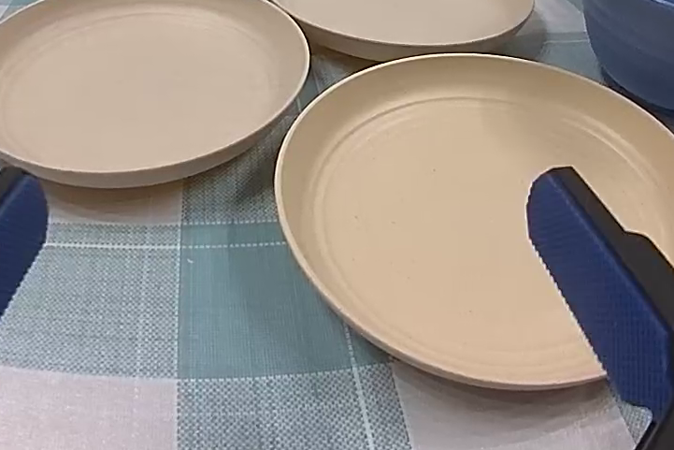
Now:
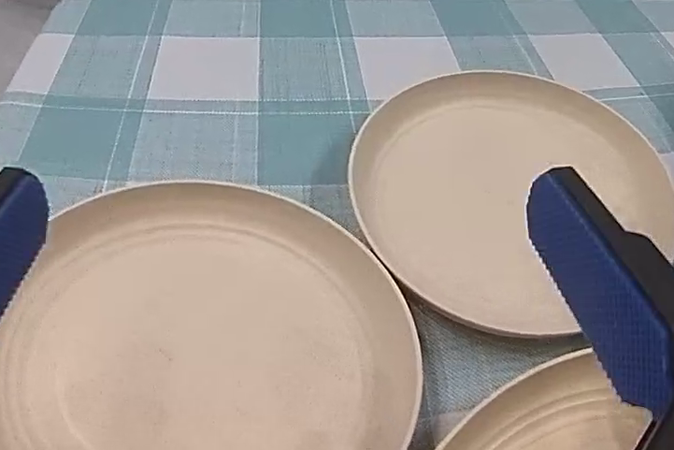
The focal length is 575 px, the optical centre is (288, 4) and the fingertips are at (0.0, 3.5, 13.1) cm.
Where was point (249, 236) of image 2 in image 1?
[188, 18]
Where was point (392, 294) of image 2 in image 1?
[296, 35]
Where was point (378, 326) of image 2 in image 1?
[285, 63]
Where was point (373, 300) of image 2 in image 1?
[280, 38]
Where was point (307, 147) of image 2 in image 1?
out of view
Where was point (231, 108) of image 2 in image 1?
out of view
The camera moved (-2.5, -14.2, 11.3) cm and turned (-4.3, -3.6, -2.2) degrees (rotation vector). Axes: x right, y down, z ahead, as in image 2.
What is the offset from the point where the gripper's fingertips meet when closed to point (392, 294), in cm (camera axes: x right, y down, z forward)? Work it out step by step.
In image 1: (296, 35)
Lens distortion: too large to triangulate
Estimated depth: about 23.0 cm
Right of the camera: about 4.6 cm
Down from the camera: about 12.9 cm
From the fingertips = (right, down, depth) - fingertips = (4.6, 12.9, 23.0) - (0.0, 3.5, 13.1) = (4.6, 9.4, 9.9) cm
Would the fingertips close on that exact spot? no
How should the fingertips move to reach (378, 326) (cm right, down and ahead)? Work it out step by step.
In image 1: (285, 63)
Lens distortion: too large to triangulate
Estimated depth: about 22.6 cm
Right of the camera: about 4.0 cm
Down from the camera: about 14.4 cm
From the fingertips = (right, down, depth) - fingertips = (4.0, 14.4, 22.6) - (0.0, 3.5, 13.1) = (4.0, 10.9, 9.5) cm
Would the fingertips close on that exact spot? no
